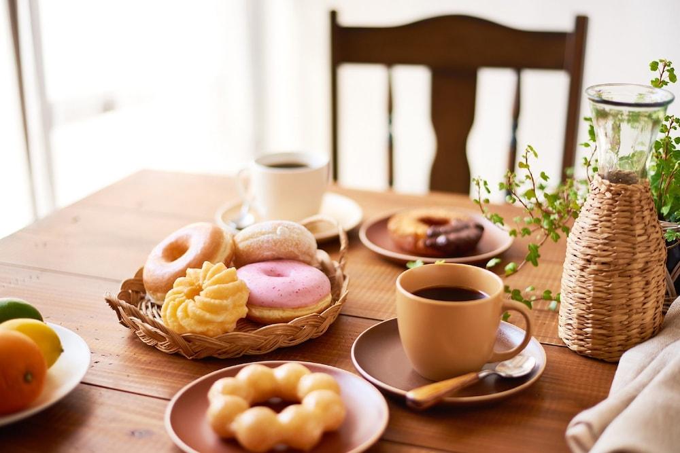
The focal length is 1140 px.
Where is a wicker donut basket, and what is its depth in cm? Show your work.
Location: (245, 330)
Endpoints: (122, 324), (345, 299)
Span in pixels = √((345 - 122)² + (324 - 299)²) = 224 px
Actual span ≈ 18.9 cm
Depth = focal length × actual span / span in pixels = 1140 × 18.9 / 224 = 96.2 cm
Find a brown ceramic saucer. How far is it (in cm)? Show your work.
Location: (403, 377)
Endpoints: (351, 357), (542, 373)
Span in pixels = √((542 - 351)² + (373 - 357)²) = 192 px
Actual span ≈ 15.7 cm
Depth = focal length × actual span / span in pixels = 1140 × 15.7 / 192 = 93.2 cm
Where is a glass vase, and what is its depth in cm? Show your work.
Location: (617, 231)
Endpoints: (604, 359), (631, 86)
Span in pixels = √((631 - 604)² + (359 - 86)²) = 274 px
Actual span ≈ 22.7 cm
Depth = focal length × actual span / span in pixels = 1140 × 22.7 / 274 = 94.4 cm
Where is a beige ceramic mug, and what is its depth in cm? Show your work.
Location: (453, 322)
Endpoints: (396, 310), (530, 335)
Span in pixels = √((530 - 396)² + (335 - 310)²) = 136 px
Actual span ≈ 10.7 cm
Depth = focal length × actual span / span in pixels = 1140 × 10.7 / 136 = 89.7 cm
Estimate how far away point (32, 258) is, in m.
1.184
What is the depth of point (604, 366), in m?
0.954
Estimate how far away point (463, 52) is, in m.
1.556
